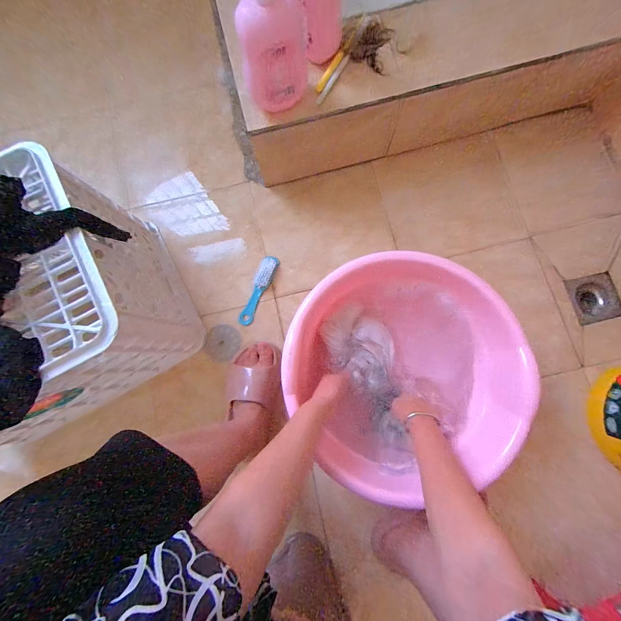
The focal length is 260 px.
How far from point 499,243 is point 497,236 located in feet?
0.052

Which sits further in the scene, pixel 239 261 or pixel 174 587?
pixel 239 261

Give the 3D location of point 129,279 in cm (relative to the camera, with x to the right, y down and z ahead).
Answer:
(-30.8, -5.3, 45.0)

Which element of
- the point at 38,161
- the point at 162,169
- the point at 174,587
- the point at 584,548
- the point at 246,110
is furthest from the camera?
the point at 162,169

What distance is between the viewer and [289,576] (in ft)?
1.626

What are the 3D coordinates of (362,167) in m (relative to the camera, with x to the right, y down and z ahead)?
(0.128, -0.352, 0.651)

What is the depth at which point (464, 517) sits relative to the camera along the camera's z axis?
304mm

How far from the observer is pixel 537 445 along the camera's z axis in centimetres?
56.4

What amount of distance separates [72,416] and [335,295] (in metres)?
0.609

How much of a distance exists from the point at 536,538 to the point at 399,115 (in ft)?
3.012

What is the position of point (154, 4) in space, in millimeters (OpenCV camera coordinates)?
(-380, -747, 643)

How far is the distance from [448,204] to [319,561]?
0.806 metres

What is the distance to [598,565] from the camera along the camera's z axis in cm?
50.8

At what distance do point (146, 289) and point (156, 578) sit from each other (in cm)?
42.5

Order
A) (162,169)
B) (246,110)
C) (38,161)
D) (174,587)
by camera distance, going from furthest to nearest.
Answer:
(162,169) > (246,110) > (38,161) > (174,587)

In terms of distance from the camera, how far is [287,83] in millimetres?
449

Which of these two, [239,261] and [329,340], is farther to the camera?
[239,261]

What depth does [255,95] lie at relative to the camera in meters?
0.445

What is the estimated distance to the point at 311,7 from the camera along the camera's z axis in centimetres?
42.2

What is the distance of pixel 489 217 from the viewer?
60.9 cm

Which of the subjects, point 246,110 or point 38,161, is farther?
point 246,110

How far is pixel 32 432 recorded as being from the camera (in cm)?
53.4

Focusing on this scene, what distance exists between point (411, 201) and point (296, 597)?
2.757ft
